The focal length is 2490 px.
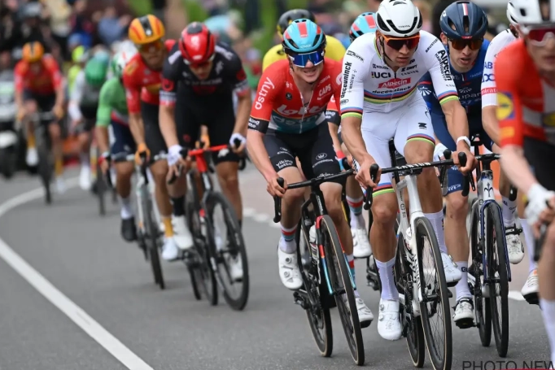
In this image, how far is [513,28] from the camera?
601 inches

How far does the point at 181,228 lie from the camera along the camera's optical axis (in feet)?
72.1

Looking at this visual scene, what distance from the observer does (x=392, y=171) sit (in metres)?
14.0

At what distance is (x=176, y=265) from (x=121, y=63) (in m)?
2.93

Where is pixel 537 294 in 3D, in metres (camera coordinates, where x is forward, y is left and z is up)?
(15.03, -1.57, -0.66)

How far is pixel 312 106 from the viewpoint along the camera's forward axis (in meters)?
17.3

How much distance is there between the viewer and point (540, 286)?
448 inches

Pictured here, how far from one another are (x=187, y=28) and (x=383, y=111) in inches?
178

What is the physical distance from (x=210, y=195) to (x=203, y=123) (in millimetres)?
2102

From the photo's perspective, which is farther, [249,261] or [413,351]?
[249,261]

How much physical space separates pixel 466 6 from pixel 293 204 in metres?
2.02

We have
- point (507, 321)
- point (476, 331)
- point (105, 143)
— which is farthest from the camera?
point (105, 143)

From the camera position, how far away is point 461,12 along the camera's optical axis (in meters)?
16.0

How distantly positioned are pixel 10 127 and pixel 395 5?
3351cm

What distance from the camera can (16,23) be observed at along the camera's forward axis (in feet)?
173

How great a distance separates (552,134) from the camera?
458 inches

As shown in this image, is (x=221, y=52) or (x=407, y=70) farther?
(x=221, y=52)

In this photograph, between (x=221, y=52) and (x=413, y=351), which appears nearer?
(x=413, y=351)

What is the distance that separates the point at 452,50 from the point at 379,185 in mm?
1742

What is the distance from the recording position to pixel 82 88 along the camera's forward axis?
119 feet

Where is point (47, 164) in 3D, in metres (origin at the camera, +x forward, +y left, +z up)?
(37.89, 3.49, 0.31)

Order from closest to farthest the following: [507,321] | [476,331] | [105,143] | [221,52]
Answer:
[507,321] < [476,331] < [221,52] < [105,143]

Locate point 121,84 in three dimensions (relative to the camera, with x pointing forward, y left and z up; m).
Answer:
(25.13, 1.57, 1.01)
